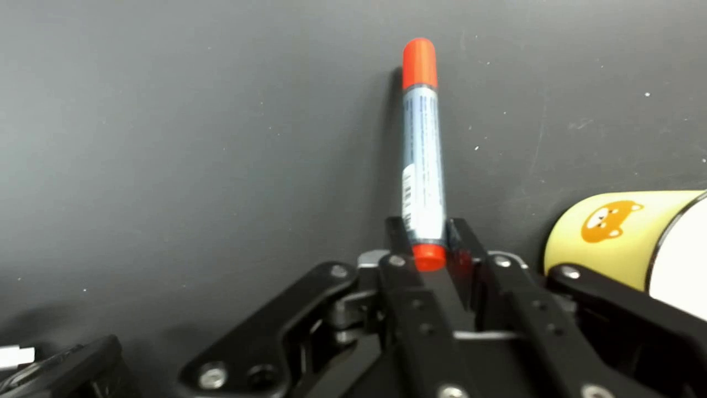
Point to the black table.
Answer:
(220,155)

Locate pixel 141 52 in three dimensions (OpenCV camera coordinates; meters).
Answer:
(-0.119, -0.082, 0.225)

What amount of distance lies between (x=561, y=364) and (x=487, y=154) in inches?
7.49

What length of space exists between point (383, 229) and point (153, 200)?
0.434ft

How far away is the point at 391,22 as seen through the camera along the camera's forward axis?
0.24m

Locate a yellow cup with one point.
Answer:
(613, 237)

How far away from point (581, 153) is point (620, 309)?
184mm

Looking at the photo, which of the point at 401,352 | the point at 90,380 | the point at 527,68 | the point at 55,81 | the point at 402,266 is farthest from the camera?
the point at 527,68

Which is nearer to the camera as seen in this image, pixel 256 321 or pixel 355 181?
pixel 256 321

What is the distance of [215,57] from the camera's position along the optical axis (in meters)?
0.23

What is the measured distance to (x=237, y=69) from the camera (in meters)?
0.23

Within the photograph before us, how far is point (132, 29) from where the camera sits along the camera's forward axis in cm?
22.4

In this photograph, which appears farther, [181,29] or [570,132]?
[570,132]

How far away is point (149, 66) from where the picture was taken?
0.23 meters

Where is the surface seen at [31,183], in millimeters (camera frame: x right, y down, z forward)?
(-175, -10, 219)

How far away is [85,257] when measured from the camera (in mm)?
223

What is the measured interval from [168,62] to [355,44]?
0.351 ft

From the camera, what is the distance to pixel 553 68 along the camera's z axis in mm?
256

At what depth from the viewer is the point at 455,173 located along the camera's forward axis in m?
0.25
